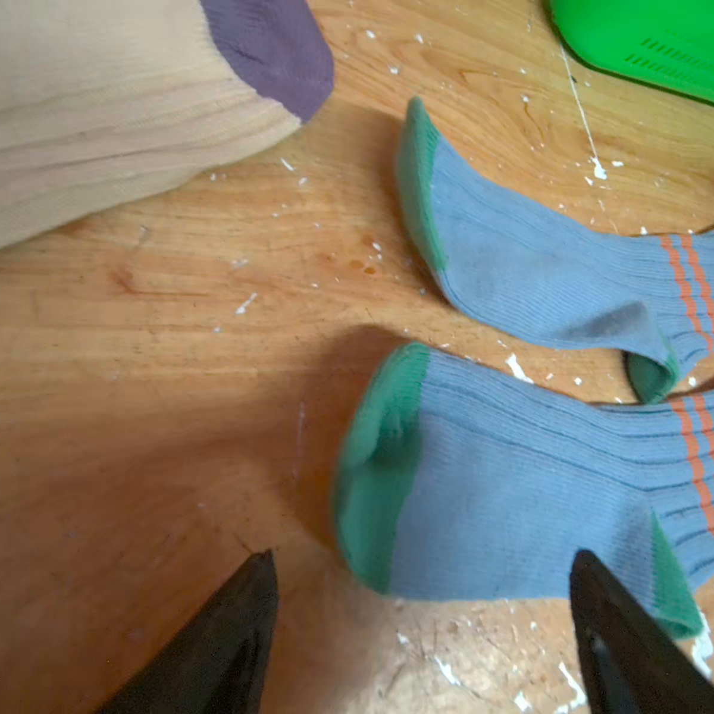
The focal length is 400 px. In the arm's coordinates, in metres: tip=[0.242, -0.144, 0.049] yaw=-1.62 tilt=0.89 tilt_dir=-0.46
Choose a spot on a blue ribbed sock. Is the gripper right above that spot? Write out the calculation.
Blue ribbed sock: pixel (662, 298)
Going straight down, the gripper lands at: (378, 556)
Error right in the image ≈ 0.163 m
Error up in the image ≈ 0.110 m
Image right, in the arm's axes = (cos(yaw), sin(yaw)) = (cos(-1.62), sin(-1.62)) = (-0.049, -0.999)
Image up, in the arm's axes = (-sin(yaw), cos(yaw)) = (0.999, -0.049)
Move = error right × image right + error up × image up = 0.163 × (-0.049, -0.999) + 0.110 × (0.999, -0.049) = (0.102, -0.168) m
Goal = tip + move = (0.242, -0.144) + (0.102, -0.168) = (0.344, -0.312) m
Length of the move = √(0.102² + (-0.168)²) = 0.197 m
Lined up (within 0.02 m)? 0.197 ≥ 0.02, so no
